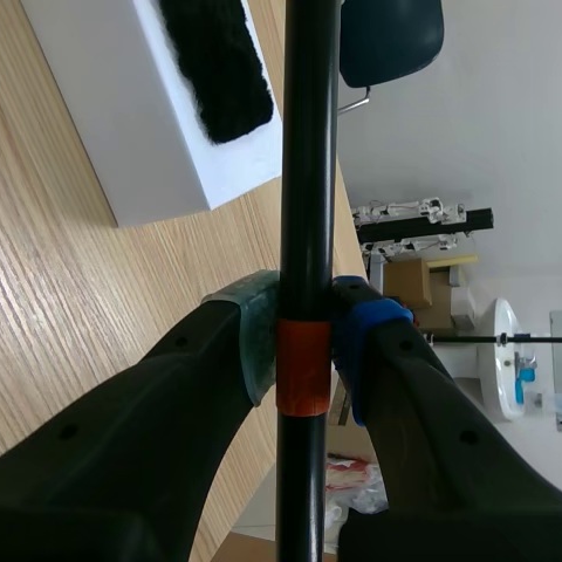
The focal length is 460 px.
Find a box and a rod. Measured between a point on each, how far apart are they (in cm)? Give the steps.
Box: pixel (132, 129), depth ≈ 26.1 cm
Rod: pixel (308, 152), depth ≈ 9.8 cm
Gap in the image plane ≈ 13.0 cm
Depth gap = 26.1 - 9.8 = 16.3 cm
Straight-line distance = √(gap in the image plane² + depth gap²) = √(13.0² + 16.3²) = 20.8 cm
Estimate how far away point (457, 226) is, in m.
1.881
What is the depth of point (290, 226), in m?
0.100
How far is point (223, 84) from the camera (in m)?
0.271
